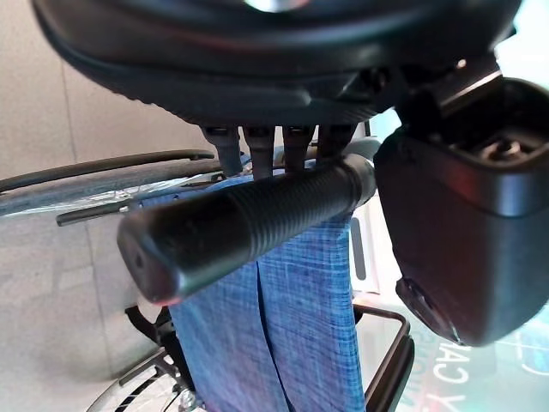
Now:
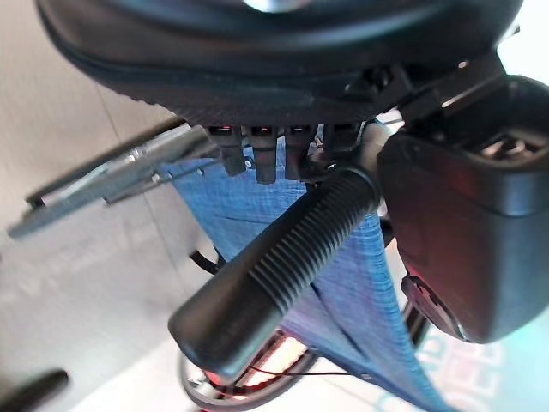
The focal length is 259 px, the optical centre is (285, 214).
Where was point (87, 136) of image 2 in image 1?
[44, 163]
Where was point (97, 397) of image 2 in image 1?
out of view
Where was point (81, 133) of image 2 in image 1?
[38, 159]
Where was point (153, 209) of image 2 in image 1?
[96, 251]
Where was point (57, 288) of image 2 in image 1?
out of view
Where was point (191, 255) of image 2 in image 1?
[127, 309]
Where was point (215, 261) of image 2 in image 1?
[154, 322]
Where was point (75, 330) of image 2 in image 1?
out of view
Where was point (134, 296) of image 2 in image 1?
[40, 354]
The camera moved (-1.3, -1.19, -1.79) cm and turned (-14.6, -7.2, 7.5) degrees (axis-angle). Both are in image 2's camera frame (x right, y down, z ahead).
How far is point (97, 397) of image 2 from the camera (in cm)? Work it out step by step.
In image 1: out of view, so can't triangulate
Estimated depth ~ 65.9 cm
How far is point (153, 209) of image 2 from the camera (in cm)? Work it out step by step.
In image 1: (96, 251)
Lens distortion: small
Without the rotation = (96, 251) rotated by (14.6, 7.2, -7.5) degrees = (146, 205)
Parallax in x = 146 - 153 = -7 px, too small to triangulate
Estimated depth ~ 76.1 cm
